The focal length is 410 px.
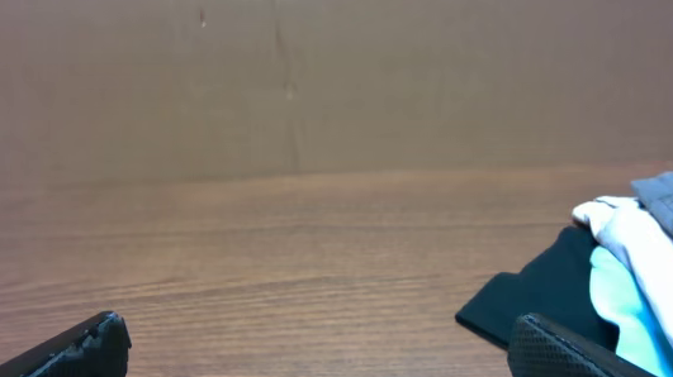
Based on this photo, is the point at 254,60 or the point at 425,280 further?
the point at 254,60

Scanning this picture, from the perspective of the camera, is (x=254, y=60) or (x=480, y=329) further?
(x=254, y=60)

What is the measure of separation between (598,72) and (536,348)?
58.3 centimetres

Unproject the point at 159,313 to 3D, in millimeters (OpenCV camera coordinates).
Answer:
(-168, 118, 380)

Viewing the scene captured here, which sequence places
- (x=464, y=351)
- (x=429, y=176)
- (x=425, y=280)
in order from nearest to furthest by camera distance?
(x=464, y=351) < (x=425, y=280) < (x=429, y=176)

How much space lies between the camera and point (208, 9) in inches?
21.05

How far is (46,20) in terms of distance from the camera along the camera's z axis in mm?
549

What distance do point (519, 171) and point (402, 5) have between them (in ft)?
0.930

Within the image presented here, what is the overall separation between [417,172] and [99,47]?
49.3 centimetres

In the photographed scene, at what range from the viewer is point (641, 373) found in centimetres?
6.7

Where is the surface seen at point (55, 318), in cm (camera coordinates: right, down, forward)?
(-27.2, 12.6, 38.4)

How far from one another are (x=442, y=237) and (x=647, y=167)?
1.114 feet

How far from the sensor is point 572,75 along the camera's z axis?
1.814 ft

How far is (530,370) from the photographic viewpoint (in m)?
0.090

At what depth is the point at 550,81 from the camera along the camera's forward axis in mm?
557

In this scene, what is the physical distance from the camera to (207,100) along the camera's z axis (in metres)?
0.592

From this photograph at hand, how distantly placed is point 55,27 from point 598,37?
727 mm

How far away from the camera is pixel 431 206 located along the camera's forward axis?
0.525 metres

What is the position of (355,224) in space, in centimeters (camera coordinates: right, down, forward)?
(2.2, 4.4, 50.0)

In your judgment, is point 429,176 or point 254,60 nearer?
point 254,60

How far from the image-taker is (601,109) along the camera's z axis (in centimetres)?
57.1

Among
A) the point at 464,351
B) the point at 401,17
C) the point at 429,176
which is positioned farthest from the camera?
the point at 429,176

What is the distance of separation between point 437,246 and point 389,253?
0.053 meters
